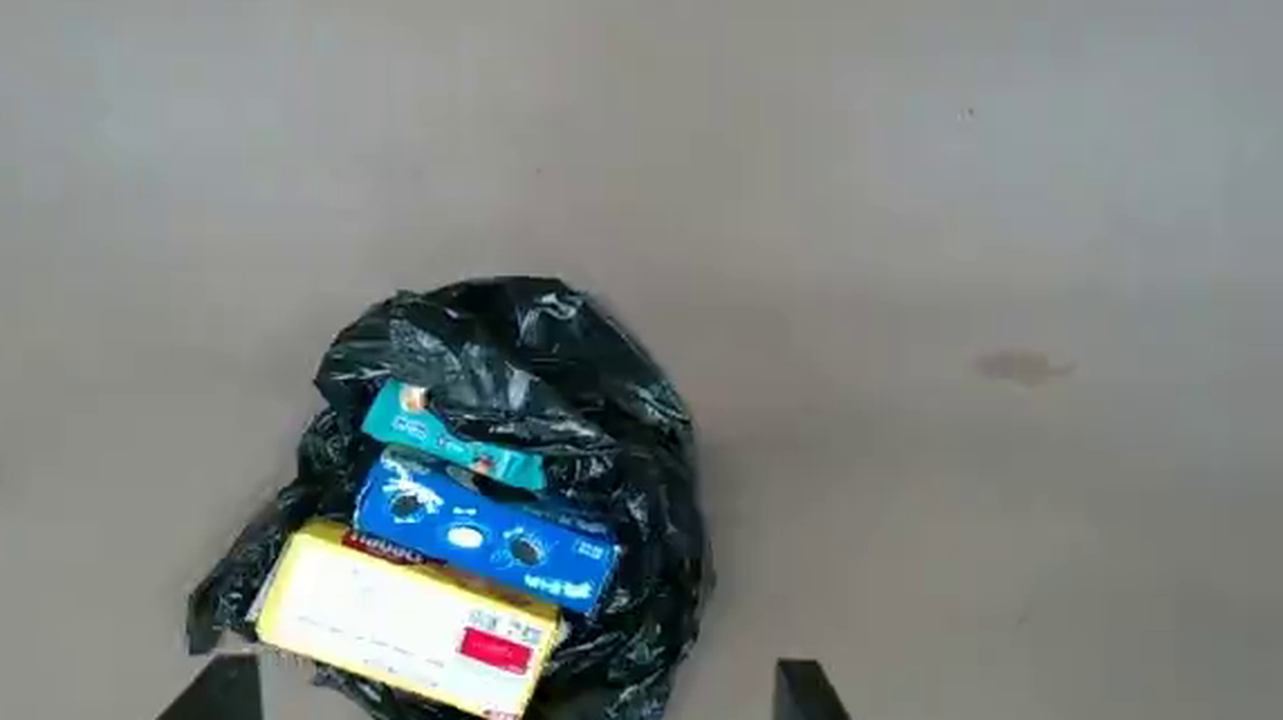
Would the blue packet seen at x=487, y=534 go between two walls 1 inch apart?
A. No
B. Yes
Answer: A
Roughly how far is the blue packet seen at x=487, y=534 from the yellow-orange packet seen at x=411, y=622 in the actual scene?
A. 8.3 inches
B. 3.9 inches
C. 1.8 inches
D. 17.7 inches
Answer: B
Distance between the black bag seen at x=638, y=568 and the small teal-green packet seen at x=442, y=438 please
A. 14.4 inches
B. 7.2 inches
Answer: B
